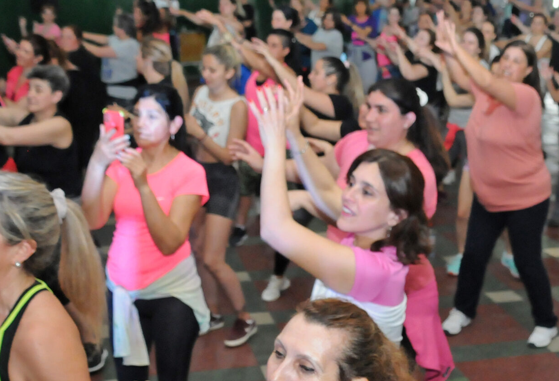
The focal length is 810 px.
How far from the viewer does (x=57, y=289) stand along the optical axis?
7.73 feet

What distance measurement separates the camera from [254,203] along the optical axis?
7802mm

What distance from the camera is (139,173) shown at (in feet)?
9.71

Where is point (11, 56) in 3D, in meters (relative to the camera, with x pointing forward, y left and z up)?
(13.09, 3.98, 1.99)

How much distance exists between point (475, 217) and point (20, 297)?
3220mm

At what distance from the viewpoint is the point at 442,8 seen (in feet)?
45.6

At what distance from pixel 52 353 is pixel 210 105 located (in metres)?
3.16

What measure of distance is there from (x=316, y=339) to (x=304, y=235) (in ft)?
2.68

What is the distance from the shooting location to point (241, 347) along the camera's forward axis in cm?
488

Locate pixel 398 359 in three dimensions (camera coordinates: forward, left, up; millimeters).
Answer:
(1817, -270, -384)

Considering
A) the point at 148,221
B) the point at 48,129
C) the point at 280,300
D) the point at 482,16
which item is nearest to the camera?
the point at 148,221

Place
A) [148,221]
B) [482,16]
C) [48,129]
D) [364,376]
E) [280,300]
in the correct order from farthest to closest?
[482,16]
[280,300]
[48,129]
[148,221]
[364,376]

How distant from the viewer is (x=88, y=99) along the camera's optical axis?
684 centimetres

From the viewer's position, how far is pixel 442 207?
7.68 m

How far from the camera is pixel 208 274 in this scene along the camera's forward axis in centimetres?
514

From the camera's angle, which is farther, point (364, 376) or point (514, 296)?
point (514, 296)

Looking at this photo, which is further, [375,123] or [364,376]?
[375,123]

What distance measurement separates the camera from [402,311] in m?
2.74

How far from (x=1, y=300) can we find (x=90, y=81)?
514 centimetres

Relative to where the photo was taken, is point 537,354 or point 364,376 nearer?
point 364,376

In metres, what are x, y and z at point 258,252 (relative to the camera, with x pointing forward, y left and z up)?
(6.49, 0.16, -0.49)

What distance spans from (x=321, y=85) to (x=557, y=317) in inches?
84.3

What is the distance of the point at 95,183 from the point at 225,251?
2.24 metres
